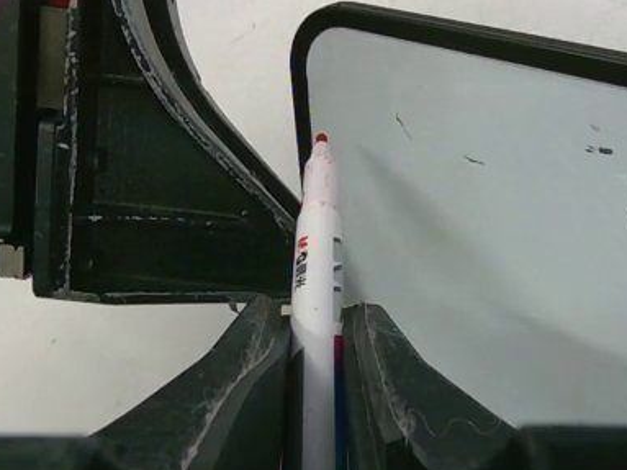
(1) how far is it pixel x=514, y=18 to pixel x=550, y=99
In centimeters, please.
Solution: My estimate is 26.8 centimeters.
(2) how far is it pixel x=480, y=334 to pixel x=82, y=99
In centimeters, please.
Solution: My estimate is 12.7 centimeters.
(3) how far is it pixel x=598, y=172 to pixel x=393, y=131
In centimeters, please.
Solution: My estimate is 5.9 centimeters.
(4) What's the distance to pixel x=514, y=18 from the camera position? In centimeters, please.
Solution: It's about 39.9 centimeters away.
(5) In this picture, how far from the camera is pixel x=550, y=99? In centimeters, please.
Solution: It's roughly 15.6 centimeters from the lens.
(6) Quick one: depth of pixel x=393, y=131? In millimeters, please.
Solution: I'd estimate 194 millimeters.
